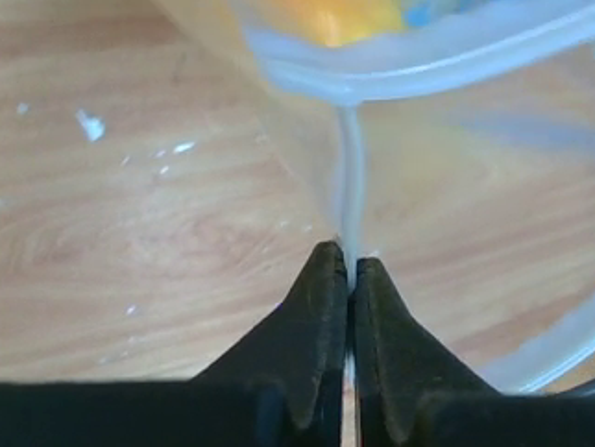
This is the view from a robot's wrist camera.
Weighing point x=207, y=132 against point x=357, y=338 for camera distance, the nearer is point x=357, y=338.
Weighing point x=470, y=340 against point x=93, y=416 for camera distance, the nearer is point x=93, y=416.
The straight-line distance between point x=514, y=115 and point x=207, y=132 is 195 mm.
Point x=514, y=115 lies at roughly 426 mm from the camera.
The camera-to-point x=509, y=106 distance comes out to 422 mm.
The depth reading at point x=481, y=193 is 426 mm.
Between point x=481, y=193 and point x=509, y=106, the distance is 55 mm.
